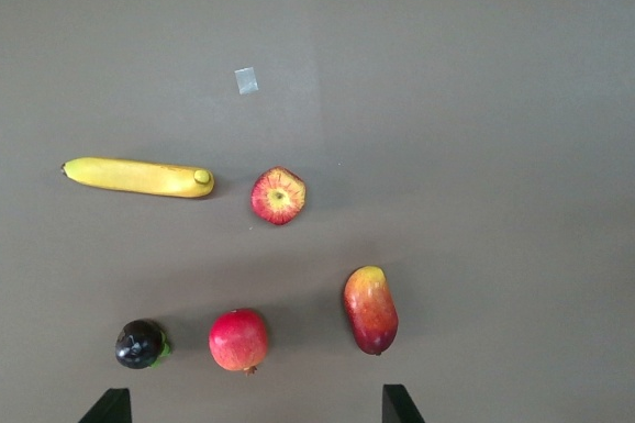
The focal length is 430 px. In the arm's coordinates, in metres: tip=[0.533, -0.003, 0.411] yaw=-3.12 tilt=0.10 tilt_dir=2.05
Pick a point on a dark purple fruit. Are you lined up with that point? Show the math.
Dark purple fruit: at (141, 345)
Where the gripper would land: (265, 225)
Error right in the picture: about -0.163 m
Error up in the picture: about -0.143 m
Picture right, in the arm's axes = (cos(yaw), sin(yaw)) = (cos(-3.12), sin(-3.12)) = (-1.000, -0.022)
Picture up, in the arm's axes = (-sin(yaw), cos(yaw)) = (0.022, -1.000)
Move = error right * picture right + error up * picture up = -0.163 * (-1.000, -0.022) + (-0.143) * (0.022, -1.000) = (0.160, 0.147) m
Goal = tip + move = (0.533, -0.003) + (0.160, 0.147) = (0.693, 0.144) m
Length of the move = sqrt(0.160^2 + 0.147^2) = 0.217 m
Lined up (within 0.02 m)? 0.217 >= 0.02, so no
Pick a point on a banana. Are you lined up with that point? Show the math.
Banana: at (109, 174)
Where the gripper would land: (265, 225)
Error right in the picture: about -0.185 m
Error up in the picture: about 0.075 m
Picture right, in the arm's axes = (cos(yaw), sin(yaw)) = (cos(-3.12), sin(-3.12)) = (-1.000, -0.022)
Picture up, in the arm's axes = (-sin(yaw), cos(yaw)) = (0.022, -1.000)
Move = error right * picture right + error up * picture up = -0.185 * (-1.000, -0.022) + 0.075 * (0.022, -1.000) = (0.187, -0.071) m
Goal = tip + move = (0.533, -0.003) + (0.187, -0.071) = (0.720, -0.074) m
Length of the move = sqrt(0.187^2 + (-0.071)^2) = 0.200 m
Lined up (within 0.02 m)? 0.200 >= 0.02, so no
